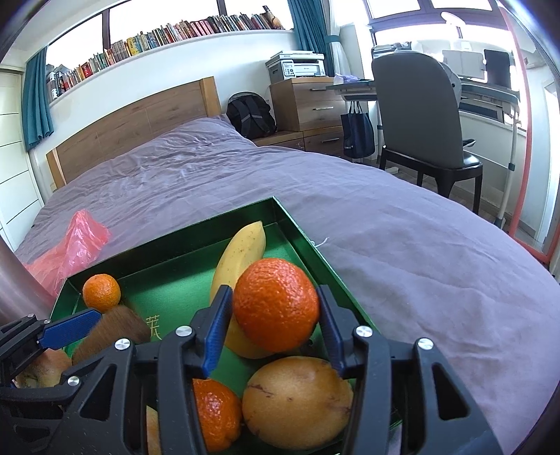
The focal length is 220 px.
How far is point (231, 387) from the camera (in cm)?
10.2
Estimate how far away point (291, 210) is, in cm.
25.0
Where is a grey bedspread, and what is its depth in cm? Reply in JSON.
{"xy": [428, 269], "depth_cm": 13.4}
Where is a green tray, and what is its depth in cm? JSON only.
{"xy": [164, 277], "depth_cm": 19.7}
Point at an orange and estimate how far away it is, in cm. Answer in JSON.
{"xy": [275, 296], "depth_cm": 9.3}
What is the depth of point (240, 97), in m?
1.42
